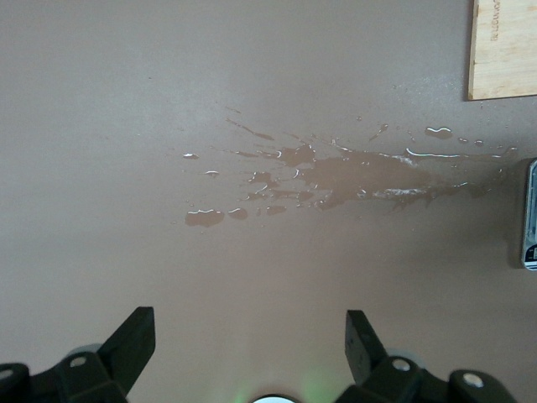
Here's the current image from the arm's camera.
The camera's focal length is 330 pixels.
planar end effector move to the wet spill at column 336, row 176 = 0.124 m to the right / 0.076 m up.
gripper advance to level with the wet spill at column 336, row 176 = 0.419 m.
